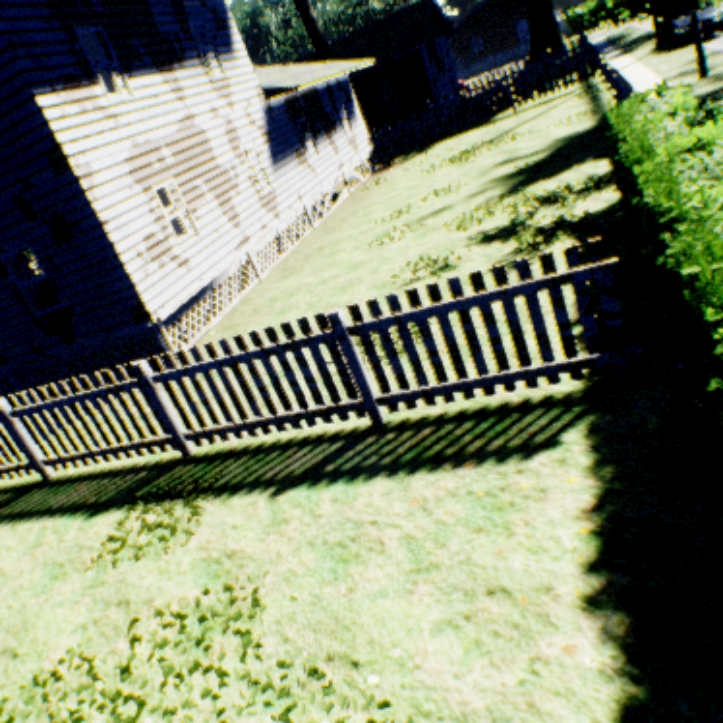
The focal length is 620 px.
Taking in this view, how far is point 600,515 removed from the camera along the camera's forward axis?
17.5ft

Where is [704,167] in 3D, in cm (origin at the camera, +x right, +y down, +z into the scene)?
(362, -206, 697)

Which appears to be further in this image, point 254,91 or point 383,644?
point 254,91

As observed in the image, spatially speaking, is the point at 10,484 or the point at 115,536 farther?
the point at 10,484

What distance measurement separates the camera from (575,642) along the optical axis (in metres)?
4.35

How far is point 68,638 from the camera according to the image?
6.21 metres

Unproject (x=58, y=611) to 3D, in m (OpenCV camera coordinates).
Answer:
(-3.45, 2.84, 6.70)

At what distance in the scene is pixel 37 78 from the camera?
1149 centimetres

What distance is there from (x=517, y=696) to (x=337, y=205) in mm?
22339

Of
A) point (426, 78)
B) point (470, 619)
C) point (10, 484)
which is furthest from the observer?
point (426, 78)

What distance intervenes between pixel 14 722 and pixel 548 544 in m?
5.06

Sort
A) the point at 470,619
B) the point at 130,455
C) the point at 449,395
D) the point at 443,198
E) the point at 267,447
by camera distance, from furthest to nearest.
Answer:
1. the point at 443,198
2. the point at 130,455
3. the point at 267,447
4. the point at 449,395
5. the point at 470,619

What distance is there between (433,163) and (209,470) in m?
20.2

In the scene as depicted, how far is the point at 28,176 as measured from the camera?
1225cm

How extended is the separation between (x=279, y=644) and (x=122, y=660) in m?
1.68

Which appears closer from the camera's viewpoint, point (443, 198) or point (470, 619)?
point (470, 619)

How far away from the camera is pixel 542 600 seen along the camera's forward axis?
15.6 feet

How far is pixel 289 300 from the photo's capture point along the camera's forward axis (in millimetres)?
14979

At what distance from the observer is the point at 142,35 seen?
1488cm

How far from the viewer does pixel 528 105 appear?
99.8ft

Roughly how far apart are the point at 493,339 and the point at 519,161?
1410cm

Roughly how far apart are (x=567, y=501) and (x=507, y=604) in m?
1.22

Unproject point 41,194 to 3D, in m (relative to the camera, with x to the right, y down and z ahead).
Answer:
(-6.67, -3.47, 12.36)
